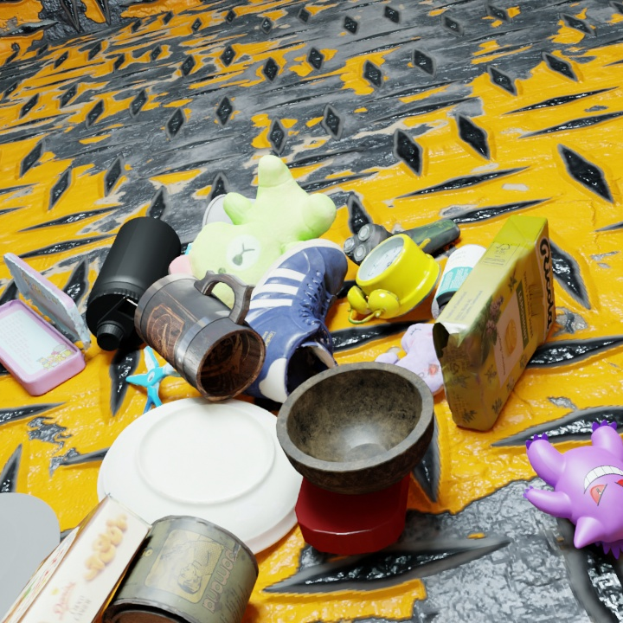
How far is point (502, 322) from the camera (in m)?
0.693
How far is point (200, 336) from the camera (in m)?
0.690
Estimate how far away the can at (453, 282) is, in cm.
83.0
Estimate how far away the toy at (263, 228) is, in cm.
93.0
